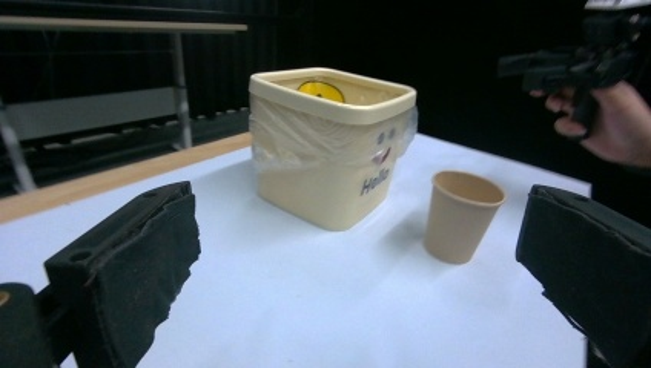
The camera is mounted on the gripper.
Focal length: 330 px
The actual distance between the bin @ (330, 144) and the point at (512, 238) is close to 26.8 cm.
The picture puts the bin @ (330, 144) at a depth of 34.0 cm.
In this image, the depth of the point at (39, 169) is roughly 165.6 cm.
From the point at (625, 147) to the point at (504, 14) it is 49.4 cm.
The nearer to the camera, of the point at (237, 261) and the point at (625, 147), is the point at (237, 261).
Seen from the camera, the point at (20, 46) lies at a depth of 152.9 cm.
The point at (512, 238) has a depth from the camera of 42.1 cm.
